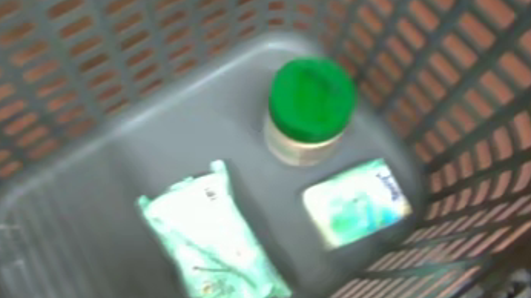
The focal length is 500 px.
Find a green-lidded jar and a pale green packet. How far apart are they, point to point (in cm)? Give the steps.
Green-lidded jar: at (313, 89), depth ≈ 39.0 cm
Pale green packet: at (230, 278), depth ≈ 38.3 cm
Difference in the image plane ≈ 15.9 cm
Depth difference = 39.0 − 38.3 = 0.7 cm
Straight-line distance = √(difference in the image plane² + depth difference²) = √(15.9² + 0.7²) = 15.9 cm
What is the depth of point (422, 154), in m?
0.42
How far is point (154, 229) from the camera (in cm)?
42.3
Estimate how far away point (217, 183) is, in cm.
41.9
